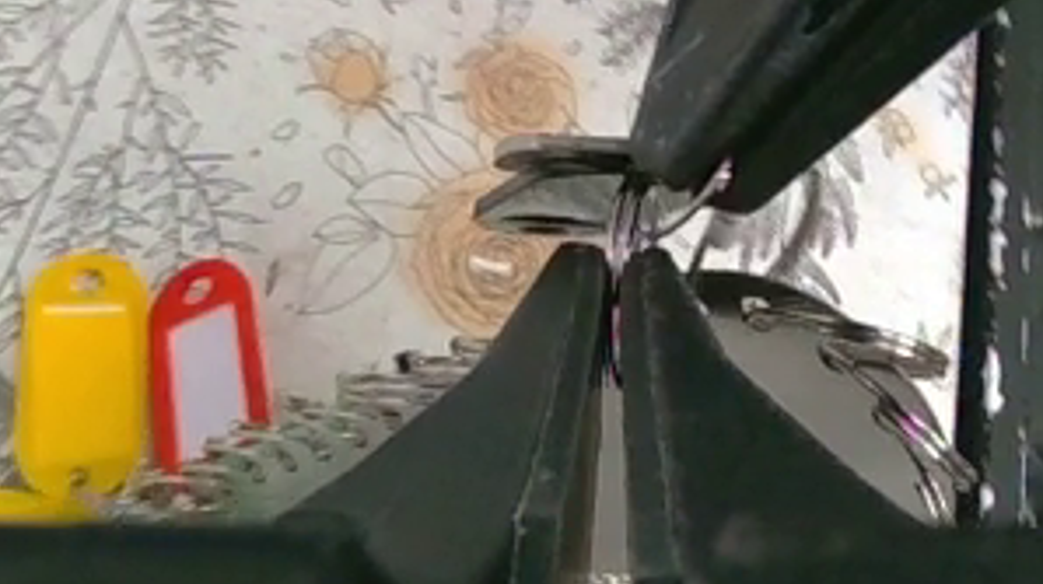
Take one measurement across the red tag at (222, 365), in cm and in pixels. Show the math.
Real size ≈ 2.0 cm
Edge pixels: (152, 365), (260, 365)
Size in pixels = 260 - 152 = 108 px
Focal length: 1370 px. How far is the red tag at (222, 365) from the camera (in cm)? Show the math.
Distance = focal length · real size / size in pixels = 1370 · 2.0 / 108 = 25.4 cm
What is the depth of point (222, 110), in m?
0.288
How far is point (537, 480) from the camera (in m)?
0.084
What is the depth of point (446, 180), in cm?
29.6
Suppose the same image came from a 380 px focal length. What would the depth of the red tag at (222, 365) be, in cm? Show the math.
Distance = focal length · real size / size in pixels = 380 · 2.0 / 108 = 7.0 cm
